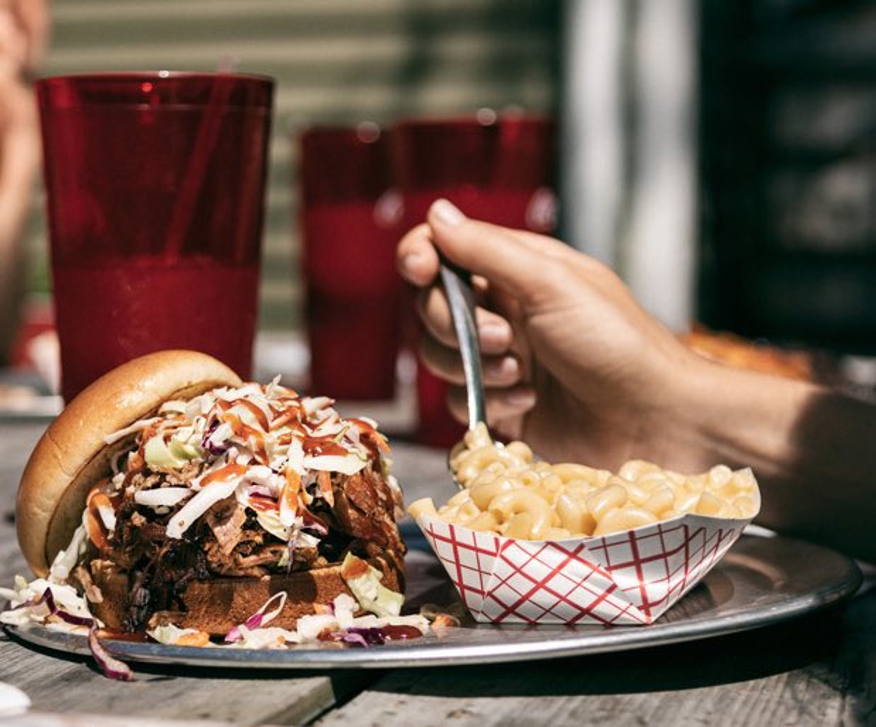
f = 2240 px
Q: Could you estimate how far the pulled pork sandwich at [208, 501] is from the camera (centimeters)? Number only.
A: 72
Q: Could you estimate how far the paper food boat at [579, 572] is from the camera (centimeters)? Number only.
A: 71
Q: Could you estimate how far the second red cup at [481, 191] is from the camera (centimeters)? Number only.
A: 124
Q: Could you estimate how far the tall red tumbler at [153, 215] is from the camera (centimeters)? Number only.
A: 89
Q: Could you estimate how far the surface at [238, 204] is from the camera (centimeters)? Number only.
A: 91
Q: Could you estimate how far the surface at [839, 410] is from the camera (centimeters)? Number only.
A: 98
